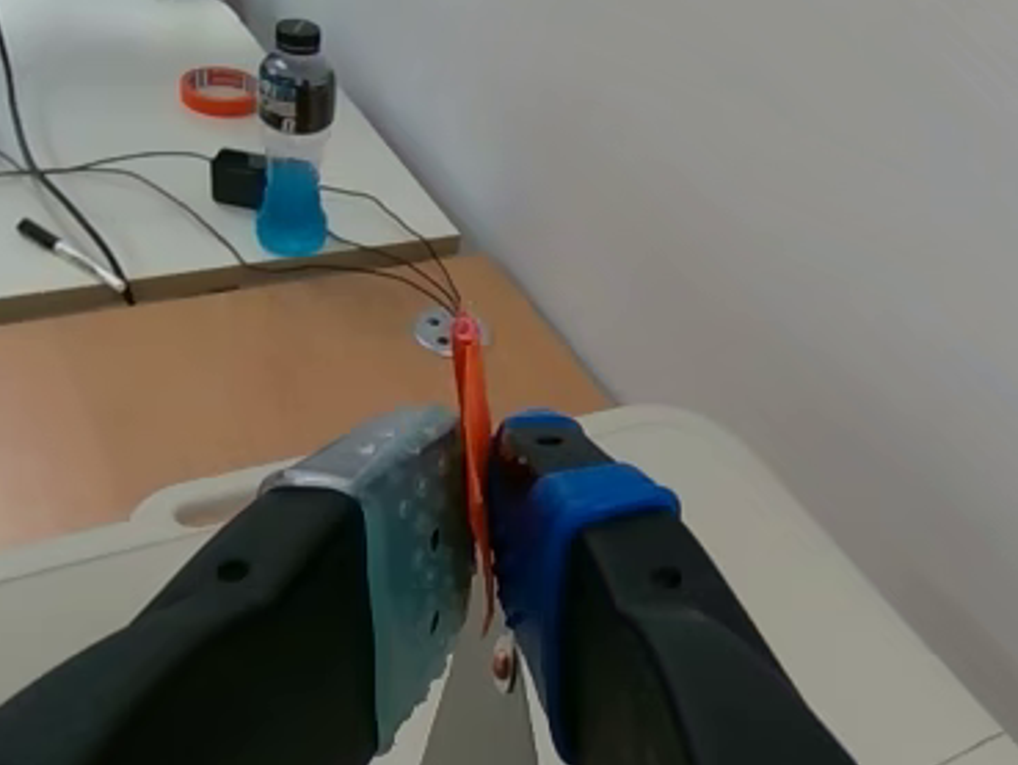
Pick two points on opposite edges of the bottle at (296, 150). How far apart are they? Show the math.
Physical size: about 22.2 cm
Opposite edges: (294, 255), (299, 21)
Apparent size = sqrt((299 - 294)^2 + (255 - 21)^2) = 234 px
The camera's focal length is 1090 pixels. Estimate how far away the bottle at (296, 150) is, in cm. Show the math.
Depth = focal length * physical size / apparent size = 1090 * 22.2 / 234 = 103.4 cm
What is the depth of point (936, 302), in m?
0.692
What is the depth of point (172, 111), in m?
1.201
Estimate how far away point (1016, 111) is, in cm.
61.4
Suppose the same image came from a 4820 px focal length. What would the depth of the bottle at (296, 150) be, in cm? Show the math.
Depth = focal length * physical size / apparent size = 4820 * 22.2 / 234 = 457.3 cm
